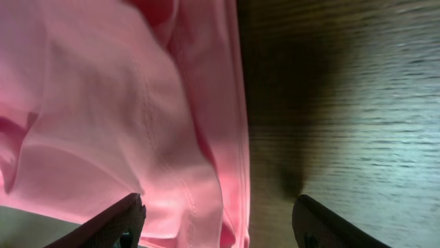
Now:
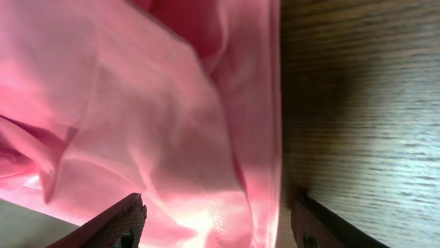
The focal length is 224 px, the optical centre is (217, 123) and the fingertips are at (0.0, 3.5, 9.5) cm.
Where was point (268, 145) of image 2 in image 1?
[235, 117]
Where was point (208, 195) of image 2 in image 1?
[177, 173]
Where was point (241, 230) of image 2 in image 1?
[212, 206]
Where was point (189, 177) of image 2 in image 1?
[155, 155]
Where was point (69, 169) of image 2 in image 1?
[30, 156]
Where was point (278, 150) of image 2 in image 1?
[243, 122]
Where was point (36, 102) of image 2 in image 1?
out of view
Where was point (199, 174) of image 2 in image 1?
[164, 151]
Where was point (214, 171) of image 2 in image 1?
[179, 146]
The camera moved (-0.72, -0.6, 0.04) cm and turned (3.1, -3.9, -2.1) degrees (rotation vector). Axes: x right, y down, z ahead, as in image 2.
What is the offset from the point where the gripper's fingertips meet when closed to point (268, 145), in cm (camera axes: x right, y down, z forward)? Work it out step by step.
Match in image 1: (235, 117)
Lens distortion: small
Corrected for the turn = (235, 117) rotated by (-3.1, 3.9, 2.1) degrees = (250, 130)
Parallax in x = 250 − 268 = -18 px
Pixels from centre = 250 − 217 = 33 px
Depth = (focal length × move right − pixels from centre × move ahead) ÷ parallax = (224 × (-0.72) − 33 × 0.04) ÷ (-18) = (-161.28 − 1.32) ÷ (-18) = -162.6 ÷ (-18) = 9.0 cm
Right of the camera = (x − centre x) × depth ÷ focal length = (268 − 217) × 9.0 ÷ 224 = 2.0 cm
Down from the camera = (y − centre y) × depth ÷ focal length = (145 − 123) × 9.0 ÷ 224 = 0.9 cm
From the fingertips = (right, down, depth) − fingertips = (2.0, 0.9, 9.0) − (0.0, 3.5, 9.5) = (2.0, -2.6, -0.5) cm
Between the fingers? no
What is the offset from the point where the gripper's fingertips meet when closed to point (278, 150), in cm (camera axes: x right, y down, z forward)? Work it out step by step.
Match in image 1: (243, 122)
Lens distortion: small
Corrected for the turn = (243, 122) rotated by (-3.1, 3.9, 2.1) degrees = (258, 135)
Parallax in x = 258 − 278 = -20 px
Pixels from centre = 258 − 217 = 41 px
Depth = (focal length × move right − pixels from centre × move ahead) ÷ parallax = (224 × (-0.72) − 41 × 0.04) ÷ (-20) = (-161.28 − 1.64) ÷ (-20) = -162.92 ÷ (-20) = 8.1 cm
Right of the camera = (x − centre x) × depth ÷ focal length = (278 − 217) × 8.1 ÷ 224 = 2.2 cm
Down from the camera = (y − centre y) × depth ÷ focal length = (150 − 123) × 8.1 ÷ 224 = 1.0 cm
From the fingertips = (right, down, depth) − fingertips = (2.2, 1.0, 8.1) − (0.0, 3.5, 9.5) = (2.2, -2.5, -1.4) cm
Between the fingers? no
